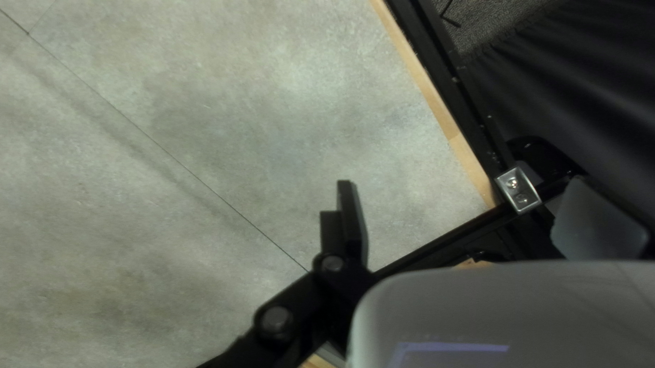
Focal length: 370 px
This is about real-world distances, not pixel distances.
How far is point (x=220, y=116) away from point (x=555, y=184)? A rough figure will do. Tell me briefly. ~25 cm
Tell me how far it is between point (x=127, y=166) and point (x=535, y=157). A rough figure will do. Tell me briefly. Approximately 33 cm.
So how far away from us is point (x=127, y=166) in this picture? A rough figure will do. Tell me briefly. Maybe 26 cm.
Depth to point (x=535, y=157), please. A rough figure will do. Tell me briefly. Roughly 32 cm from the viewpoint.
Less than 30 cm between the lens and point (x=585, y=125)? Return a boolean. false
